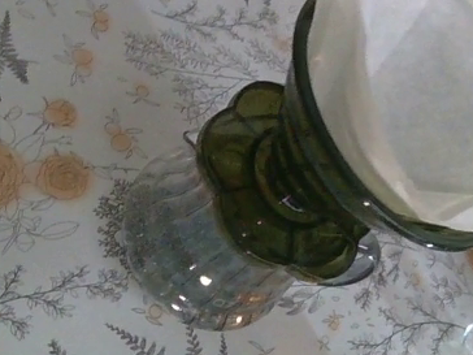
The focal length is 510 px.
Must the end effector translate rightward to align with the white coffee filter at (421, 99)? Yes.
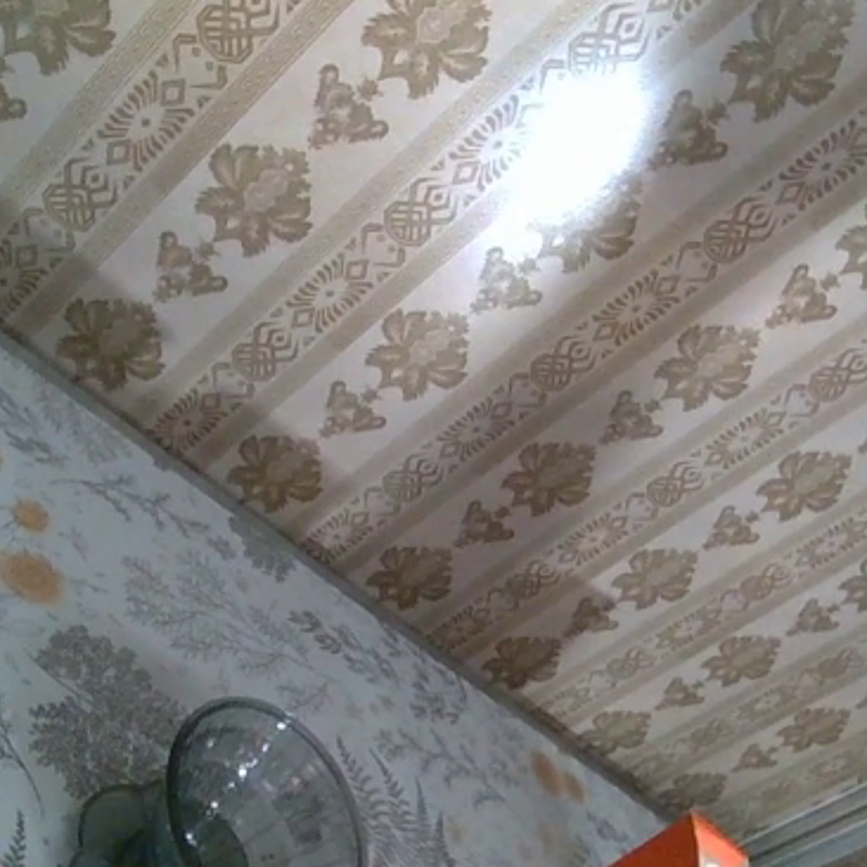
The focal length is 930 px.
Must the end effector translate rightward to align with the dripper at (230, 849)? No.
